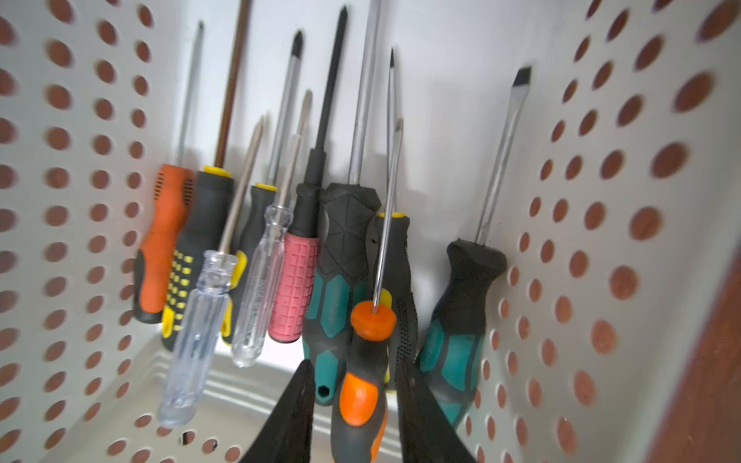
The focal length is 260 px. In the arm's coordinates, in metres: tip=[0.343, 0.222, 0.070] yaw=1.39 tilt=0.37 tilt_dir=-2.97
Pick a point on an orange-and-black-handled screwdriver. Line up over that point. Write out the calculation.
Orange-and-black-handled screwdriver: pixel (361, 409)
Where the gripper would land: (359, 346)
Gap right in the picture: about 0.001 m
Gap up in the picture: about -0.025 m
Picture right, in the arm's axes = (cos(yaw), sin(yaw)) = (cos(1.39), sin(1.39)) = (0.180, 0.984)
Picture up, in the arm's axes = (-sin(yaw), cos(yaw)) = (-0.984, 0.180)
Move = gap right * picture right + gap up * picture up = 0.001 * (0.180, 0.984) + (-0.025) * (-0.984, 0.180) = (0.025, -0.004) m
Goal = tip + move = (0.343, 0.222) + (0.025, -0.004) = (0.368, 0.218) m
Length of the move = sqrt(0.025^2 + (-0.004)^2) = 0.025 m
Lined up to begin with (within 0.02 m)? 0.025 >= 0.02, so no
